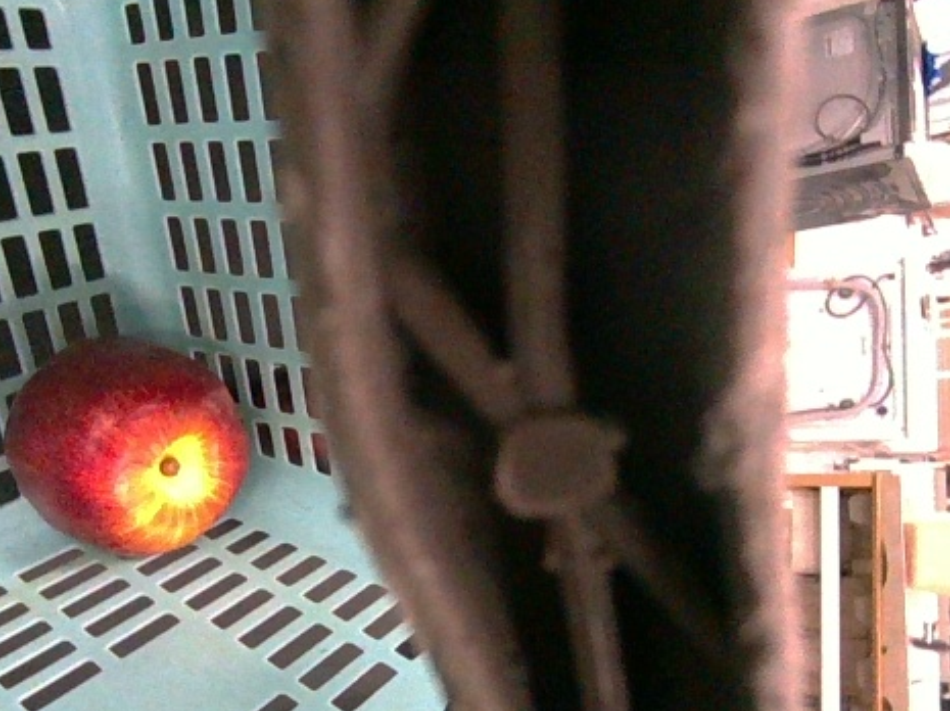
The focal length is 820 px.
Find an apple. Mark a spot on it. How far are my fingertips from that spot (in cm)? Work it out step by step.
Where the fingertips would meet: pixel (551, 626), depth ≈ 10.2 cm
Apple: pixel (127, 448), depth ≈ 26.6 cm
Forward = object depth − fingertip depth = 26.6 − 10.2 = 16.4 cm
Right of the fingertips ≈ -12.4 cm
Down from the fingertips ≈ -2.3 cm
Distance = √(forward² + right² + down²) = √(16.4² + (-12.4)² + (-2.3)²) = 20.7 cm
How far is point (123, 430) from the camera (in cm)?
26.6
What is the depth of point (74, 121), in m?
0.28
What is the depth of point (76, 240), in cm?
30.0
